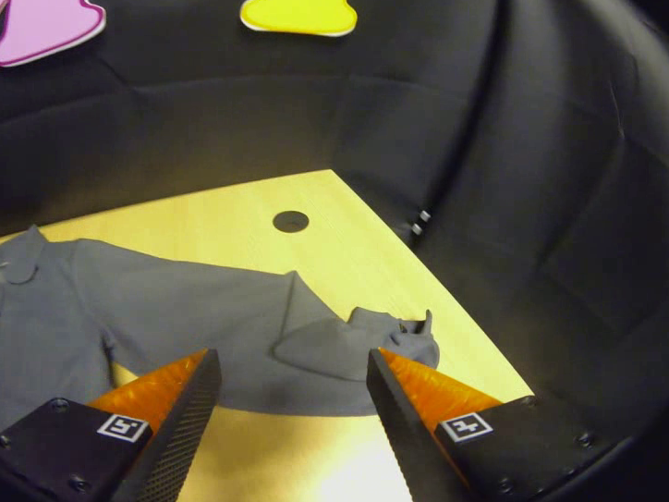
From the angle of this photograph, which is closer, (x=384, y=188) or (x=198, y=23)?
(x=198, y=23)

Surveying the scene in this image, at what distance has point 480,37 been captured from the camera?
1.289ft

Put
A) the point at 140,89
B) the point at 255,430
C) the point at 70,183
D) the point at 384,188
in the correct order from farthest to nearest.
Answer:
the point at 384,188, the point at 70,183, the point at 140,89, the point at 255,430

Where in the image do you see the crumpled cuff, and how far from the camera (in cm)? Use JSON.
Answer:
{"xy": [367, 342], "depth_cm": 28.5}

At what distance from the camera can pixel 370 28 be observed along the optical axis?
0.31 metres

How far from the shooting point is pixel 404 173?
2.040ft

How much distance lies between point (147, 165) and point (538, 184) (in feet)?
2.46

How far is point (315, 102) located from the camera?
1.316 ft

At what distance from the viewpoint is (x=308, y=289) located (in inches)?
13.15

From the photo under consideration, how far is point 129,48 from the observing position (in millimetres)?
193

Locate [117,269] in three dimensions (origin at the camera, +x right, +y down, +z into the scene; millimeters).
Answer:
(-279, 34, 311)

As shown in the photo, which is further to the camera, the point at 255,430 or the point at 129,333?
the point at 129,333

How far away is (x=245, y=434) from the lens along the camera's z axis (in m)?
0.20

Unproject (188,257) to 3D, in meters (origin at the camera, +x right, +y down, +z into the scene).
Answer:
(-0.186, 0.012, 0.350)

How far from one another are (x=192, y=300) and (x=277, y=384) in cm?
14.2

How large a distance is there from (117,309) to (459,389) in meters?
0.34

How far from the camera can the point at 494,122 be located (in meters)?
0.53

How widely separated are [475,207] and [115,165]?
0.72 m
